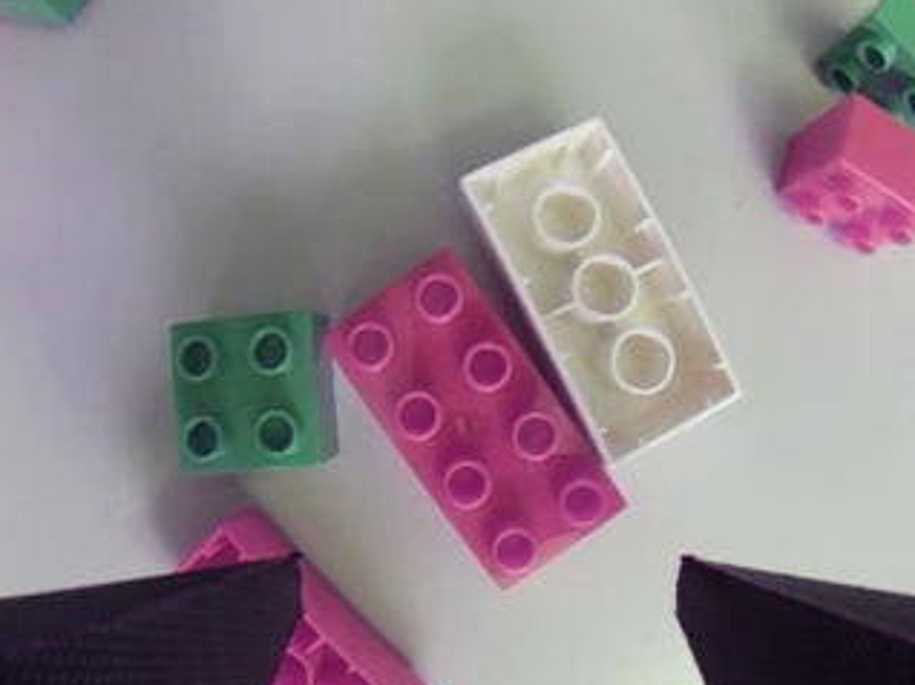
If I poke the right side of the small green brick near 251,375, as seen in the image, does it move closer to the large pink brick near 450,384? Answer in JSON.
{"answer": "no"}
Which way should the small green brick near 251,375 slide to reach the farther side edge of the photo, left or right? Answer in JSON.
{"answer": "right"}
